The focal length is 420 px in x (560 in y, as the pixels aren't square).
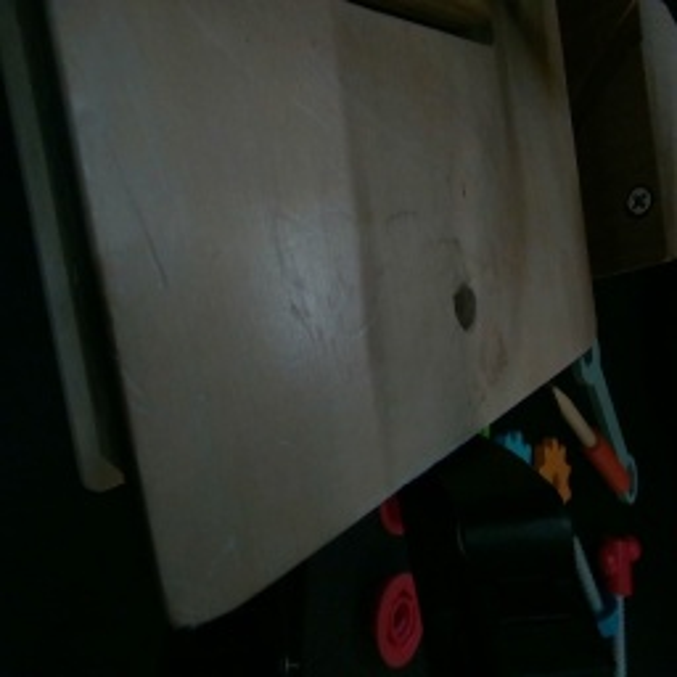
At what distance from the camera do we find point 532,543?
0.233 feet

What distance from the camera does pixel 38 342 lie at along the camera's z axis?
143 millimetres

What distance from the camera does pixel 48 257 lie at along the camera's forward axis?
0.125m

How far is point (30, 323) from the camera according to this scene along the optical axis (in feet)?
0.465

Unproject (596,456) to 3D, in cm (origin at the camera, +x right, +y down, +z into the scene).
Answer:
(23.8, 7.9, 38.1)

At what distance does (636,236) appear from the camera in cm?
15.5

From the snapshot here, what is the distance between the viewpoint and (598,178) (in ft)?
0.530

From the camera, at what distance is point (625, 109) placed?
15.3cm

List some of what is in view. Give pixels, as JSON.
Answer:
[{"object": "box", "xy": [292, 265]}]

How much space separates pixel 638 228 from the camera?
0.154m
